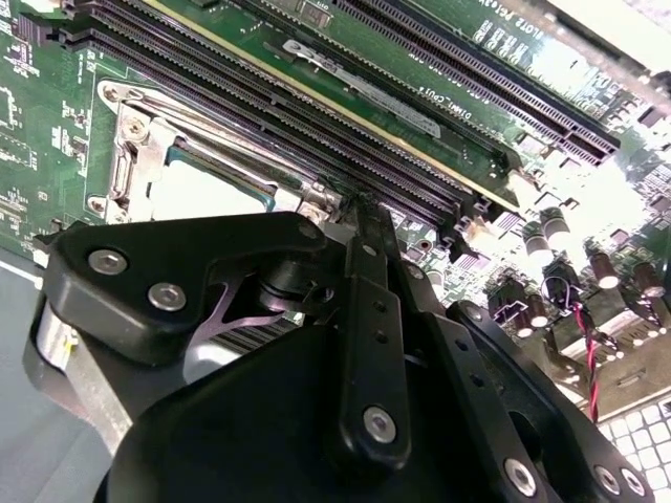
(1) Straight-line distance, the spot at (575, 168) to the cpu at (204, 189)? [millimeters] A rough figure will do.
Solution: 128 millimetres
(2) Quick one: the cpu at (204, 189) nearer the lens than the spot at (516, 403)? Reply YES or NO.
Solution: NO
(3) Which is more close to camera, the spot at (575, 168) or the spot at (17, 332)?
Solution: the spot at (575, 168)
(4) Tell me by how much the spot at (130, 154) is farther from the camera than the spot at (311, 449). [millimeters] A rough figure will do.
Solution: 91 millimetres
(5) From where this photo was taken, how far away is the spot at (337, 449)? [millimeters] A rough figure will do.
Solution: 62 millimetres
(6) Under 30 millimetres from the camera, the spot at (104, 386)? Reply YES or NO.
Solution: NO
